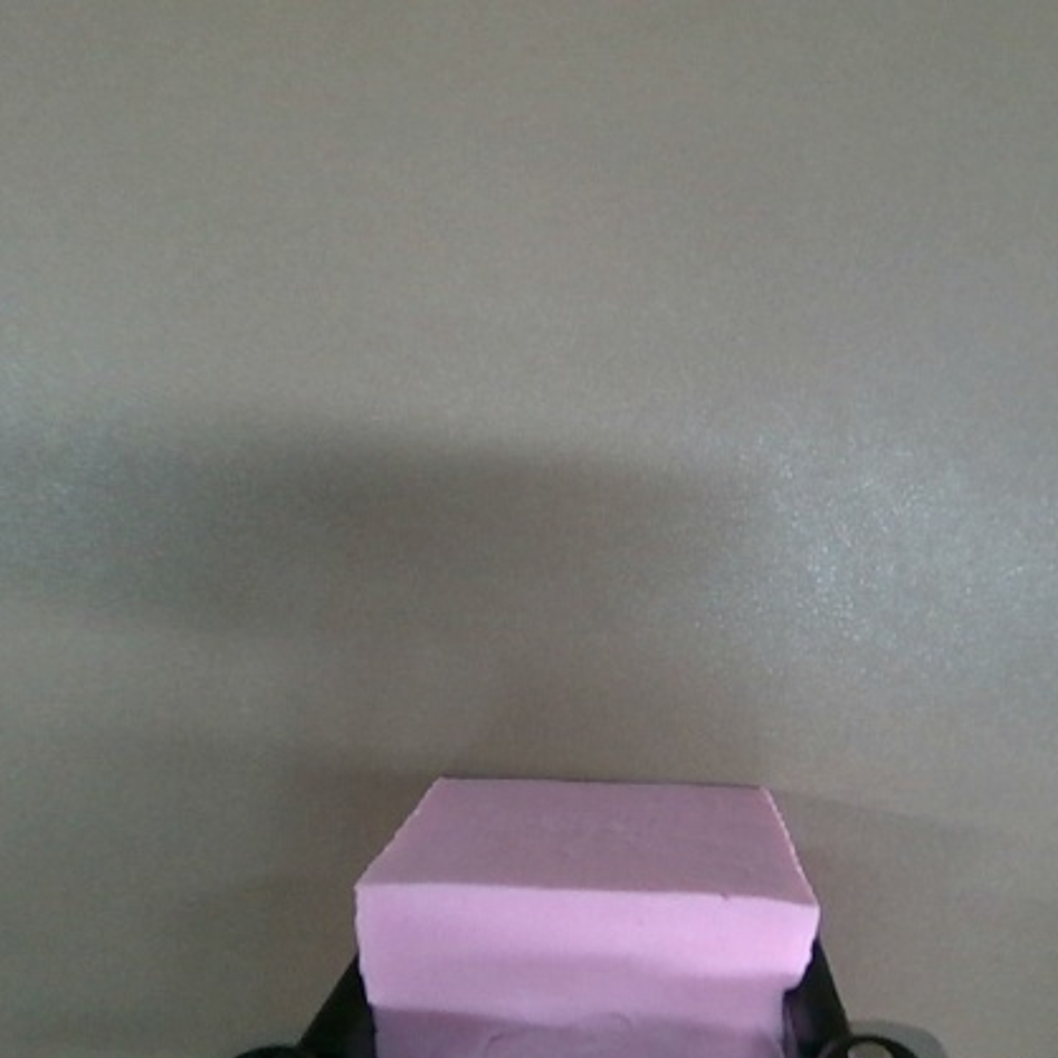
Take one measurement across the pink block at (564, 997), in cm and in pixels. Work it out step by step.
Actual span ≈ 5.5 cm
Edge pixels: (370, 997), (778, 997)
Apparent span = 778 - 370 = 408 px
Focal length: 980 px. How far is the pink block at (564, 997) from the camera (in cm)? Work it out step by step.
Distance = focal length × actual span / apparent span = 980 × 5.5 / 408 = 13.2 cm
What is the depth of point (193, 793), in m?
0.181
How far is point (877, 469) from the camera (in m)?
0.182
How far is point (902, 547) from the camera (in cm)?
18.3
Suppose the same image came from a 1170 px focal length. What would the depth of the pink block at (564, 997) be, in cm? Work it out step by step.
Distance = focal length × actual span / apparent span = 1170 × 5.5 / 408 = 15.8 cm
